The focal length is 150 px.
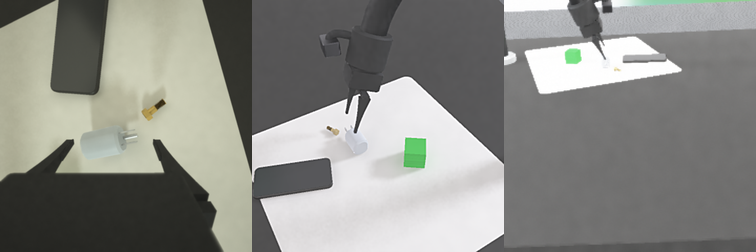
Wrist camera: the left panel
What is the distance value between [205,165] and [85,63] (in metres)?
0.18

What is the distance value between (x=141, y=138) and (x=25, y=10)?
0.25 m

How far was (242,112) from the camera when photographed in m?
0.16

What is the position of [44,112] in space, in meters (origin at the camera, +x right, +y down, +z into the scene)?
(-0.113, -0.018, 0.215)

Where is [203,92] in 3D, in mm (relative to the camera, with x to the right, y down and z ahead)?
(84, -36, 168)

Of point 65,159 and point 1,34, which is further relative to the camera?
point 1,34

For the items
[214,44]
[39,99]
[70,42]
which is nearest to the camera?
[214,44]

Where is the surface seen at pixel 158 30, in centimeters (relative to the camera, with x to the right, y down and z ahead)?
(3.8, -11.1, 17.9)

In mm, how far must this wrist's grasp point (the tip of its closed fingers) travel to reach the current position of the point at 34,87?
157

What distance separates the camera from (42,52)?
0.22 m

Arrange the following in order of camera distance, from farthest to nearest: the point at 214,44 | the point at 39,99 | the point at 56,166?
the point at 39,99
the point at 214,44
the point at 56,166

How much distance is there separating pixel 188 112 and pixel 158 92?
4.1 centimetres

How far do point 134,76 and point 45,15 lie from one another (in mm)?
157

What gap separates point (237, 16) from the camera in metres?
0.16

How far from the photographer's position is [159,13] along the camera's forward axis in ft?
0.58

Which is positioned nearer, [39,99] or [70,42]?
[70,42]

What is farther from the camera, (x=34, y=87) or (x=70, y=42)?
(x=34, y=87)

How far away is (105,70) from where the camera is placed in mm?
194

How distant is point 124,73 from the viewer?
0.19 meters

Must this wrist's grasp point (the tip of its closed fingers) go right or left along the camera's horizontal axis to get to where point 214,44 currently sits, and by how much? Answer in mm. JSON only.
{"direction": "right", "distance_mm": 106}

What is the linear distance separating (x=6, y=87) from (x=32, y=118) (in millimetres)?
67

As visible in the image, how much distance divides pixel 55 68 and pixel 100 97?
7.1 cm

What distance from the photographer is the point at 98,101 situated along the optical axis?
0.644 ft

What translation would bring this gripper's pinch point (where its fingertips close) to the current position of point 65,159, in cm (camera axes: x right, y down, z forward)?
(-7.0, 3.2, 6.8)

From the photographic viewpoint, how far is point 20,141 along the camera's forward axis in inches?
8.86

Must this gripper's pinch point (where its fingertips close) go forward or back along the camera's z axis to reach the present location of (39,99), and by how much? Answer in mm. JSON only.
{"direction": "forward", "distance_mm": 77}

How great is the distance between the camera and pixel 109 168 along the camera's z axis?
0.19 metres
